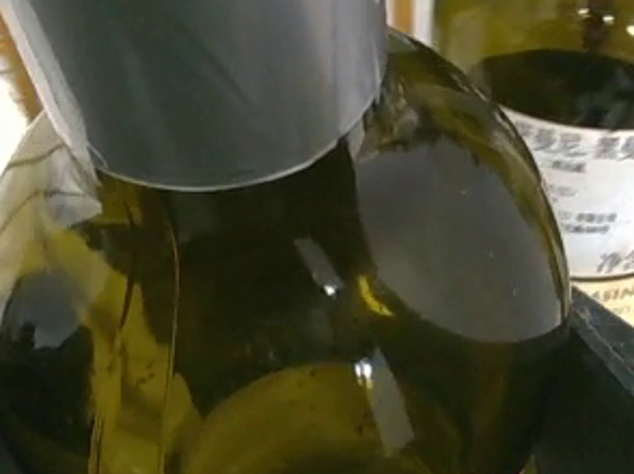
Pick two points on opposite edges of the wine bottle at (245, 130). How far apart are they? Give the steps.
True span ≈ 6.0 cm
Edge pixels: (3, 180), (468, 86)
Span in the image = sqrt((468 - 3)^2 + (180 - 86)^2) = 474 px
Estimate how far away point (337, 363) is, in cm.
9.0
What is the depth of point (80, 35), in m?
0.07
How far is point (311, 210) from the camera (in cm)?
8.8
